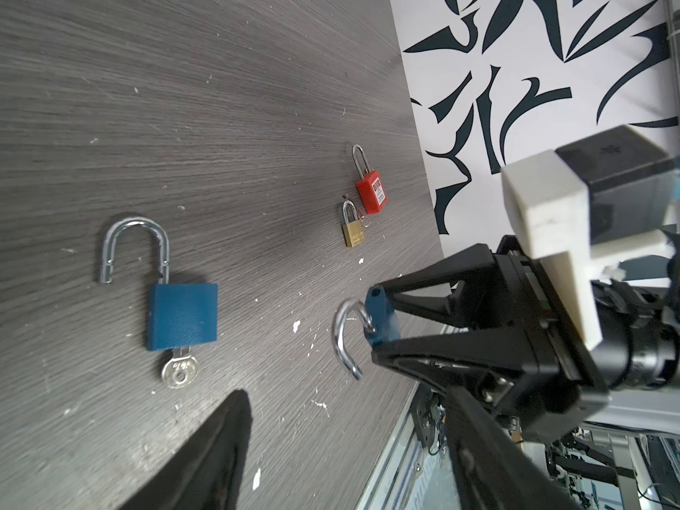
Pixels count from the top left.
Operator: How far away from the fingertips is the silver key near (180,370)? Tell me briefly.
Robot: 122 millimeters in a straight line.
Operator: Which sits nearest the claw tips: the red padlock near (370,186) or the brass padlock near (353,227)? Tell me briefly.
Robot: Pretty sure it's the brass padlock.
Operator: What depth does the camera see the silver shackle near (129,222) at? Tell me briefly.
Robot: 160 millimeters.
Operator: need to line up on the silver shackle near (129,222), how much each way
Tell me briefly.
Robot: Approximately 119 millimeters to the left and 26 millimeters up.
